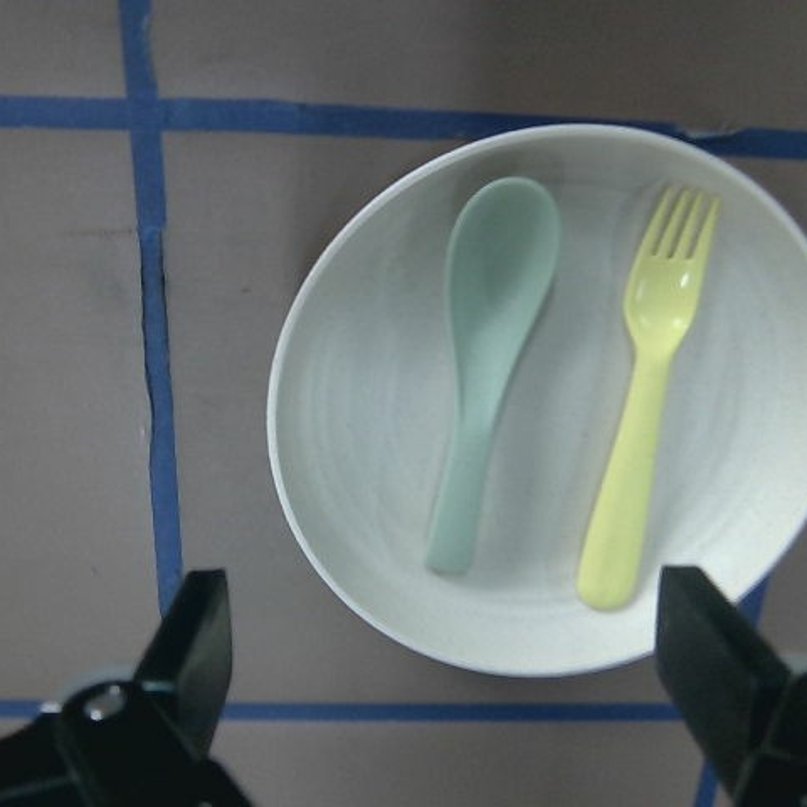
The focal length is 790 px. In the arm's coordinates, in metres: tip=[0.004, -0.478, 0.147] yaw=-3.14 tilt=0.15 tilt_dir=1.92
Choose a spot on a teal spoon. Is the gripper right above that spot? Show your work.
Teal spoon: at (486, 362)
Going straight down, the gripper lands at: (406, 378)
Offset right in the image ~ 0.029 m
Offset up in the image ~ 0.005 m
Image right, in the arm's axes = (cos(yaw), sin(yaw)) = (cos(-3.14), sin(-3.14)) = (-1.000, -0.002)
Image up, in the arm's axes = (-sin(yaw), cos(yaw)) = (0.002, -1.000)
Move = offset right * image right + offset up * image up = 0.029 * (-1.000, -0.002) + 0.005 * (0.002, -1.000) = (-0.029, -0.005) m
Goal = tip + move = (0.004, -0.478) + (-0.029, -0.005) = (-0.025, -0.483) m
Length of the move = sqrt((-0.029)**2 + (-0.005)**2) = 0.029 m
Lined up (within 0.02 m)? 0.029 >= 0.02, so no
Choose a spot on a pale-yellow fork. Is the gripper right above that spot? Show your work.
Pale-yellow fork: at (641, 431)
Going straight down, the gripper lands at: (406, 378)
Offset right in the image ~ 0.085 m
Offset up in the image ~ -0.019 m
Image right, in the arm's axes = (cos(yaw), sin(yaw)) = (cos(-3.14), sin(-3.14)) = (-1.000, -0.002)
Image up, in the arm's axes = (-sin(yaw), cos(yaw)) = (0.002, -1.000)
Move = offset right * image right + offset up * image up = 0.085 * (-1.000, -0.002) + (-0.019) * (0.002, -1.000) = (-0.085, 0.019) m
Goal = tip + move = (0.004, -0.478) + (-0.085, 0.019) = (-0.081, -0.459) m
Length of the move = sqrt((-0.085)**2 + 0.019**2) = 0.087 m
Lined up (within 0.02 m)? 0.087 >= 0.02, so no
